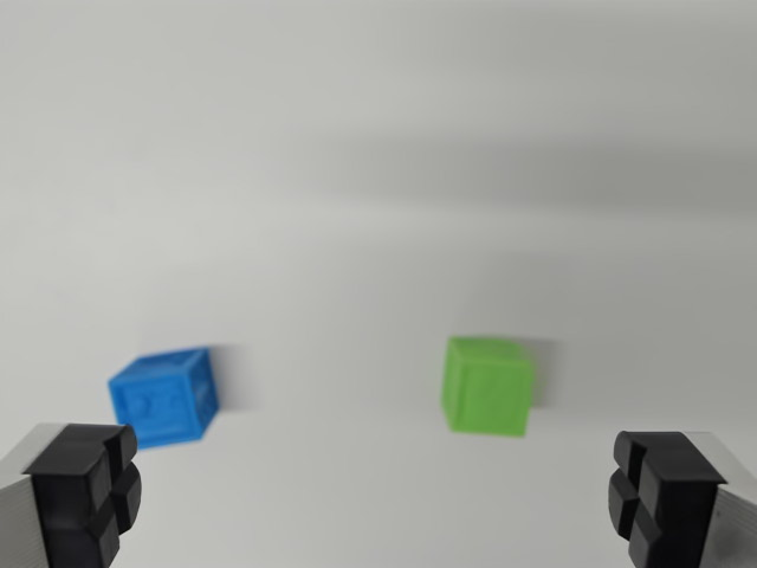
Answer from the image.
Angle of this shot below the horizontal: 79 degrees
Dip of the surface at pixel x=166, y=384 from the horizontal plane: 1 degree
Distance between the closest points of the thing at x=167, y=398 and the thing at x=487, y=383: 16.6 cm
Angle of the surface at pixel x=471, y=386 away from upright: 88 degrees
